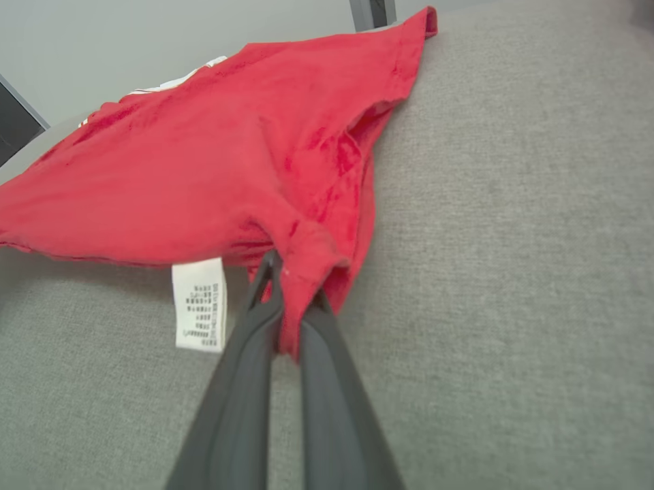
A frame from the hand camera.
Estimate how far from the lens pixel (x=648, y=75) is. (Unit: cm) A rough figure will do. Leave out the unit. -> 19
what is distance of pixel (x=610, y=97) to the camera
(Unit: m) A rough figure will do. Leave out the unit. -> 0.19
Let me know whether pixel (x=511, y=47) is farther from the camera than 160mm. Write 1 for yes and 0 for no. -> 1
